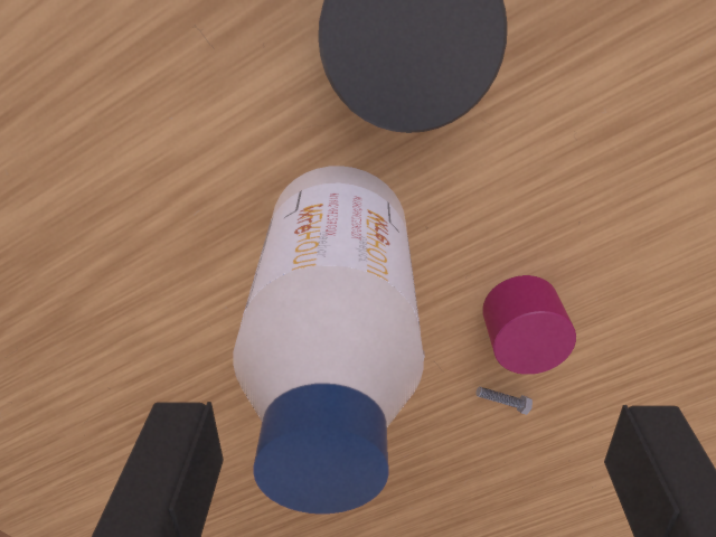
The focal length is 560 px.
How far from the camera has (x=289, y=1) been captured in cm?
17.6

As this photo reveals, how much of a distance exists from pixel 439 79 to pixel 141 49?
9.8cm

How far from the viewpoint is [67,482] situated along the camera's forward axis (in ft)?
1.002

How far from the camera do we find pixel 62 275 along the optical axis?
0.233m

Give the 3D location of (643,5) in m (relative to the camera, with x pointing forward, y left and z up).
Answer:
(0.174, -0.091, 0.084)

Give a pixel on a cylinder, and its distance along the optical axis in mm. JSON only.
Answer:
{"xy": [528, 324], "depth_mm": 213}

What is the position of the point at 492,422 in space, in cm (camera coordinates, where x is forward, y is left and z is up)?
(28.0, -6.8, -7.7)

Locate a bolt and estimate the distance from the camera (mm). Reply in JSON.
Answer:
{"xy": [507, 399], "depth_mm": 263}

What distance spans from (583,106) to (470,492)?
218mm

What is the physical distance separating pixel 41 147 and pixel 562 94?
0.182m

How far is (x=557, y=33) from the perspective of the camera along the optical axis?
0.179m

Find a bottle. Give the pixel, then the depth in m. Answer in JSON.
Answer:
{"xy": [329, 340], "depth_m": 0.134}

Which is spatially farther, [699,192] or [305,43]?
[699,192]

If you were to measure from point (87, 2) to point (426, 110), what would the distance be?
4.33 inches

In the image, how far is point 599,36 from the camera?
179 millimetres

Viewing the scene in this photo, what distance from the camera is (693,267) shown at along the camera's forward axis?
22.8 cm

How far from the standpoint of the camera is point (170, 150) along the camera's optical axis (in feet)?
0.666

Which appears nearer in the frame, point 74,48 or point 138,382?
point 74,48

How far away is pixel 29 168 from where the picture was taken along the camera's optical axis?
0.208 meters
